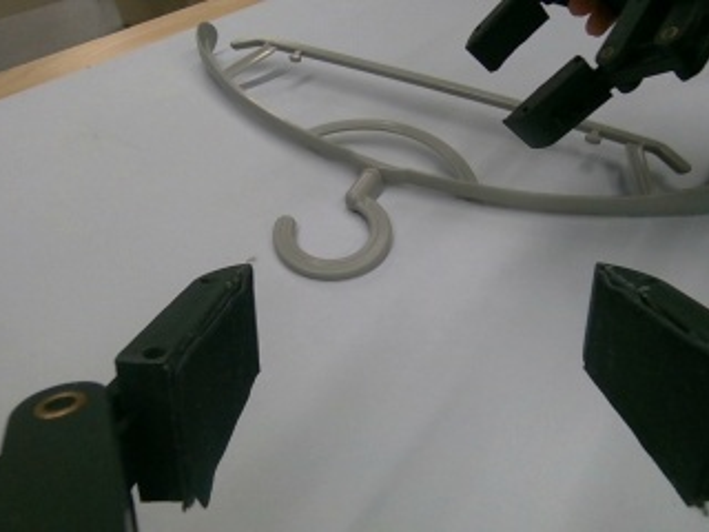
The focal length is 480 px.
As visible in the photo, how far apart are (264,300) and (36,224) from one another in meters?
0.147

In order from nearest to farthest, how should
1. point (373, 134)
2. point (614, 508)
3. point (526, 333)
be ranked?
point (614, 508), point (526, 333), point (373, 134)

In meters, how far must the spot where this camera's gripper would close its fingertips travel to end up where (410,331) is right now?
0.117

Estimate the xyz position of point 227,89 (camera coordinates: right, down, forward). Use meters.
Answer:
(-0.096, -0.133, 0.366)

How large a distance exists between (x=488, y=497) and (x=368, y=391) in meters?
0.062

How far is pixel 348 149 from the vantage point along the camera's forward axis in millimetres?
306

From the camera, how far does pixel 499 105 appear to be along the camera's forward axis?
1.069 feet

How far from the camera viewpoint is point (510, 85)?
0.381 meters

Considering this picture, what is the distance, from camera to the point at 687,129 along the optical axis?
0.336 m

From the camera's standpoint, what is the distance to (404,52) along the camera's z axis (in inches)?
16.60

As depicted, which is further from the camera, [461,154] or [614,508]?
[461,154]

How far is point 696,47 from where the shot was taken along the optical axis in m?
0.171

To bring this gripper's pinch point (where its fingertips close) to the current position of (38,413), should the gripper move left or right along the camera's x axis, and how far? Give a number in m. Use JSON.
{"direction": "left", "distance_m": 0.056}

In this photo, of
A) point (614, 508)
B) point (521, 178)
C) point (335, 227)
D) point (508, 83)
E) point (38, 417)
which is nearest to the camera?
point (38, 417)

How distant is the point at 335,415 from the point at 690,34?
19.8 centimetres

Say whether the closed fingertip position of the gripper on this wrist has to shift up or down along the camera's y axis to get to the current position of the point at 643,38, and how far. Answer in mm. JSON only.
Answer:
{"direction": "up", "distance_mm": 94}

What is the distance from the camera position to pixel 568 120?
206mm

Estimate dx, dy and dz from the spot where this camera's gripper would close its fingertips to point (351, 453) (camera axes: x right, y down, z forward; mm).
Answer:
(-15, 66, 76)

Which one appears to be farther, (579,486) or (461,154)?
(461,154)

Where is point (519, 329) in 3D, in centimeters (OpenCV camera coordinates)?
(7.9, 3.0, 22.6)

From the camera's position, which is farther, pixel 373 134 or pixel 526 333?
pixel 373 134

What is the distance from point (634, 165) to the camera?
0.293m

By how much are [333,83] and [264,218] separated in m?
0.162

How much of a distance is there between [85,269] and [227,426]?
0.687 feet

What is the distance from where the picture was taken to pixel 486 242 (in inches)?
10.41

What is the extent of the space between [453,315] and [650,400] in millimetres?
154

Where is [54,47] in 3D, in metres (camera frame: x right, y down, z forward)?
(-1.070, -0.780, 1.746)
